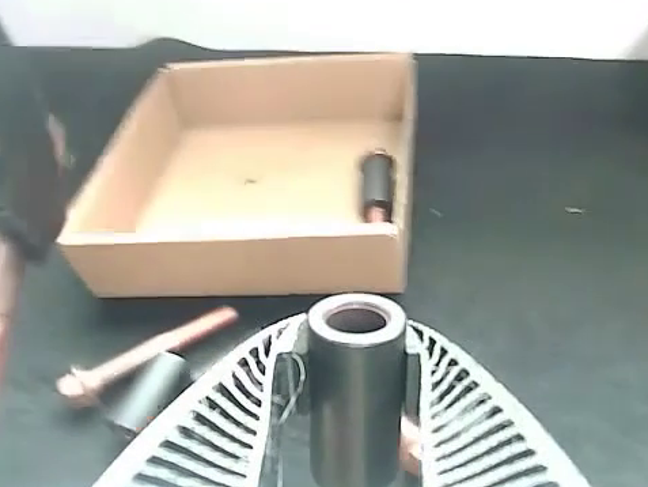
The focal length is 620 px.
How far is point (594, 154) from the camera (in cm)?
35.2
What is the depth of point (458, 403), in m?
0.10
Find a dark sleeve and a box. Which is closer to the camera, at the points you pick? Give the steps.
Dark sleeve: at (355, 395), depth: about 11.7 cm
Box: at (241, 263), depth: about 28.0 cm
Depths: 11.7 < 28.0
Answer: dark sleeve
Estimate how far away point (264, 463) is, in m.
0.09
